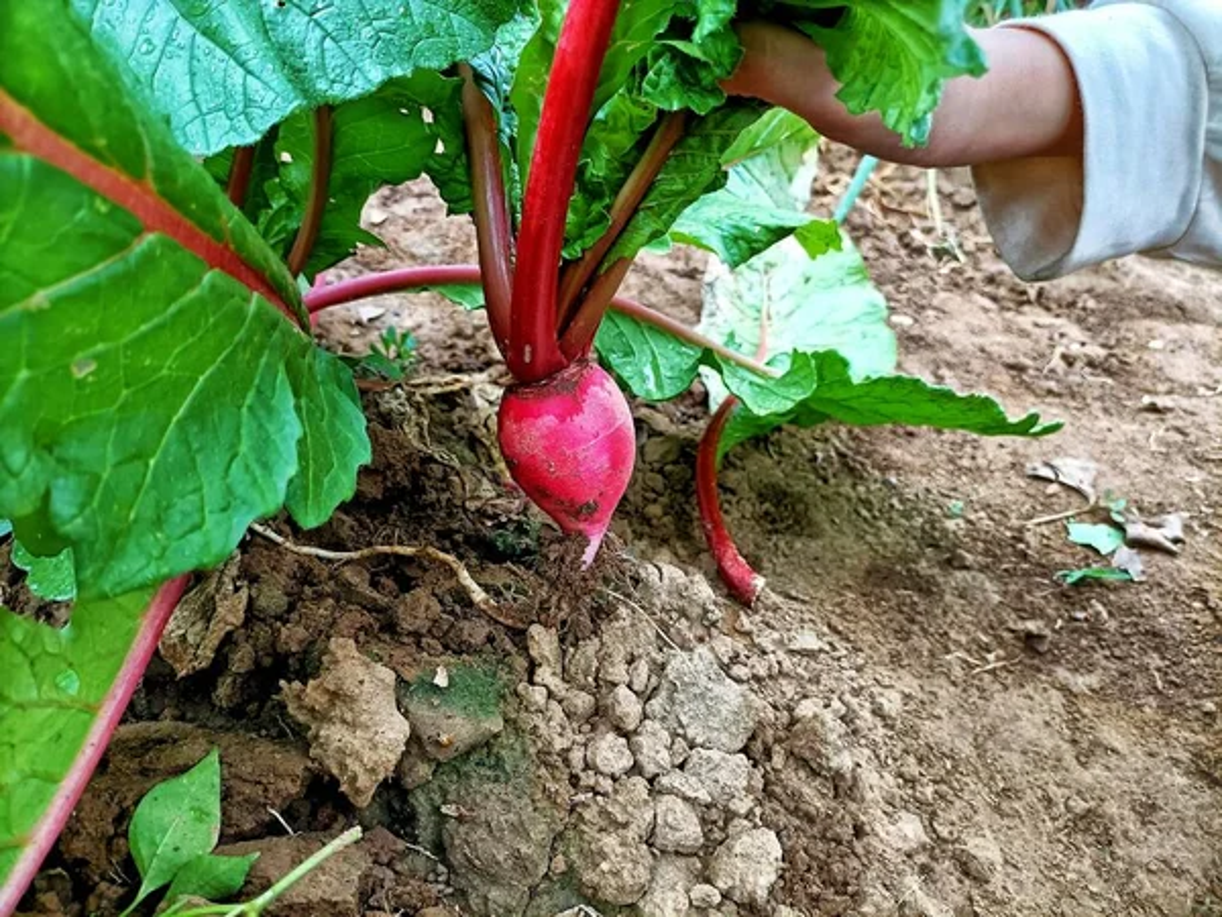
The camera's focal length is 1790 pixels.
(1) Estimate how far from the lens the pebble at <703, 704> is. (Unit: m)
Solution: 0.649 meters from the camera.
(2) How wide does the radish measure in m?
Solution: About 0.047 meters.
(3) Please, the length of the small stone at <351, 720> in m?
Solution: I'd say 0.055 meters.
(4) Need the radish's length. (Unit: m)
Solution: around 0.069 meters
